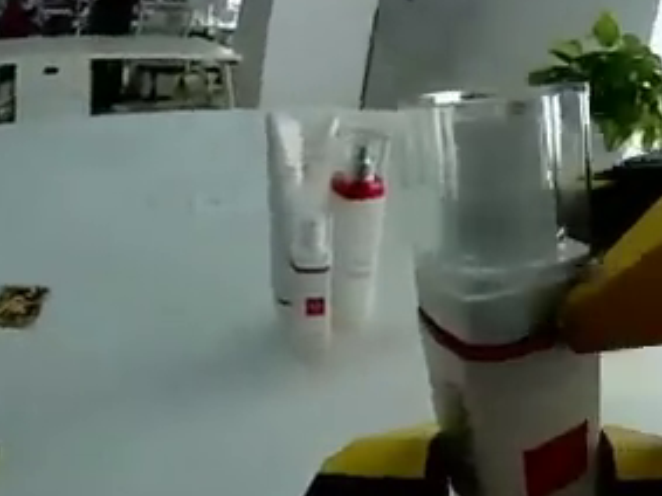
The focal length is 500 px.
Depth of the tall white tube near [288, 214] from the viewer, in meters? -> Estimated at 0.362 m.
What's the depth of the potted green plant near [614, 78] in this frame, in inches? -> That's 35.0 in.
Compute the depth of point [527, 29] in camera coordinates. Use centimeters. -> Its depth is about 250.0 cm.
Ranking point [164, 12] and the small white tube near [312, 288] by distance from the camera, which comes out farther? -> Point [164, 12], it's more distant.
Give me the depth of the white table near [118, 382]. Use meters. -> I'd estimate 0.340 m.
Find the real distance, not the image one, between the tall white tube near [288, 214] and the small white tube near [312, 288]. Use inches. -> About 2.2 in.
